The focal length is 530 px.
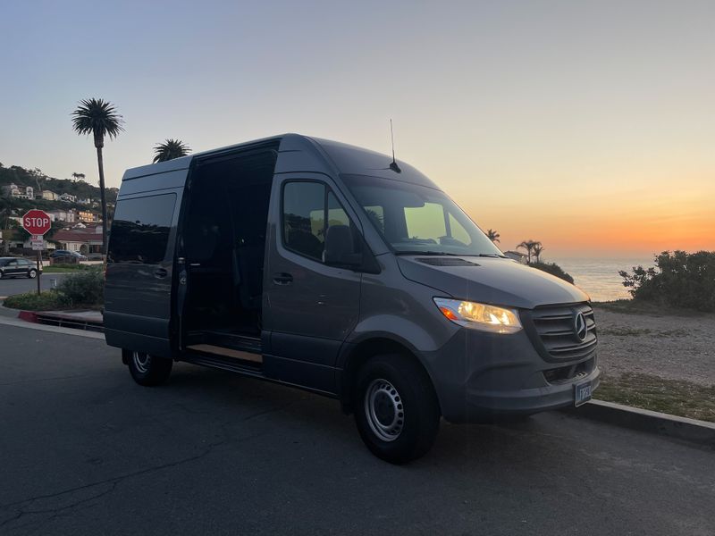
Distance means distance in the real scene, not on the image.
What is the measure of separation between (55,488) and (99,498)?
43 cm

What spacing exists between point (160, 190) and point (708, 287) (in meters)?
12.1

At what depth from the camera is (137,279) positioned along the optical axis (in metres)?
6.73

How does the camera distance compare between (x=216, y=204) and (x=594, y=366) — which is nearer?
(x=594, y=366)

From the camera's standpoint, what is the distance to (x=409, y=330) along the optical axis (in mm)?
3982

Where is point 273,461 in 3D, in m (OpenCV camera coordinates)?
(-0.68, 1.56, 4.28)

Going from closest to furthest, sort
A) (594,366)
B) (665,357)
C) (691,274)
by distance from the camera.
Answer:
(594,366) < (665,357) < (691,274)

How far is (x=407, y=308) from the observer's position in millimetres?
4023

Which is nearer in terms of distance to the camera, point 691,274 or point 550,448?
point 550,448

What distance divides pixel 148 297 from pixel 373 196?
11.1 ft

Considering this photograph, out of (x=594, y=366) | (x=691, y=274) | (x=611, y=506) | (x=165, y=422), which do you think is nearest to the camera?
(x=611, y=506)

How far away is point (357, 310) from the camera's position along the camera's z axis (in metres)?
4.38

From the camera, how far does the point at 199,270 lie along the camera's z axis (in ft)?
21.7

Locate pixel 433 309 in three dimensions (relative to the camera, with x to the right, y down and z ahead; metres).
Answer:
(0.55, 0.30, 3.88)

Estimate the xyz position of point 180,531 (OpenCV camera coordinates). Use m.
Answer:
(-1.06, 1.58, 3.18)

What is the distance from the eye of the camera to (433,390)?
13.2 ft

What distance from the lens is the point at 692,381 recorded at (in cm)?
652

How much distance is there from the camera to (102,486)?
12.5 ft

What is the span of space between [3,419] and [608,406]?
6094 mm

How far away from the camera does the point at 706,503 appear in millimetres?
3609

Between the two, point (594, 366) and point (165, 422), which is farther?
point (165, 422)

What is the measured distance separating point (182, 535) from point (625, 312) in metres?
12.1

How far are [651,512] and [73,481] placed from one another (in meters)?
4.03
